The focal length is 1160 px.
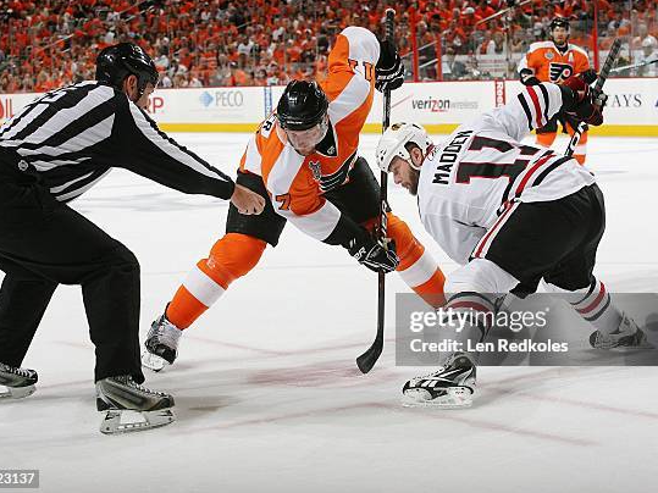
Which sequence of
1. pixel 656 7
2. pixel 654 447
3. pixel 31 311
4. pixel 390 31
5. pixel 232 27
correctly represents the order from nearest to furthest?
pixel 654 447, pixel 31 311, pixel 390 31, pixel 656 7, pixel 232 27

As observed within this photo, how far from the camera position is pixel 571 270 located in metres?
3.56

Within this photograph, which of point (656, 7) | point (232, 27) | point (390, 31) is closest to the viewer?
point (390, 31)

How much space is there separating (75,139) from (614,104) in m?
12.1

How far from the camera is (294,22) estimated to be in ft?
64.0

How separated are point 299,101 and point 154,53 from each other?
58.4 feet

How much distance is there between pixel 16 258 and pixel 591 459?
1.58 meters

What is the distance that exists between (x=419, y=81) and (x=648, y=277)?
11.1m

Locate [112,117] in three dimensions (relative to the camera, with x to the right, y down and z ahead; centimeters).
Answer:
(-57, -34, 305)

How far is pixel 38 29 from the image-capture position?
72.0ft

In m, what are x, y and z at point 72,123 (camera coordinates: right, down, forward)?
(-0.67, -0.32, 3.03)

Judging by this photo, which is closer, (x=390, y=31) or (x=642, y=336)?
(x=642, y=336)

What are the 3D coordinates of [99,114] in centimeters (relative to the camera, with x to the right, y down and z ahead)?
(-60, -35, 304)

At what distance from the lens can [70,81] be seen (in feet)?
65.9

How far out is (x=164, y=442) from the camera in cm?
291

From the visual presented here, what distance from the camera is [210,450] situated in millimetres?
2824

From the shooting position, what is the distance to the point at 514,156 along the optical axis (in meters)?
3.38

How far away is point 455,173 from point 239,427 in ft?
3.14

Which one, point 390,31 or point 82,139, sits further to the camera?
point 390,31

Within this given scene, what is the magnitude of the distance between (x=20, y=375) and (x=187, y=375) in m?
0.56

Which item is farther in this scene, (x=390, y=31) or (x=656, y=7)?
(x=656, y=7)

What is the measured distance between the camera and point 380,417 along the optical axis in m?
3.12

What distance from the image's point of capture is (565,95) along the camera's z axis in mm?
3858
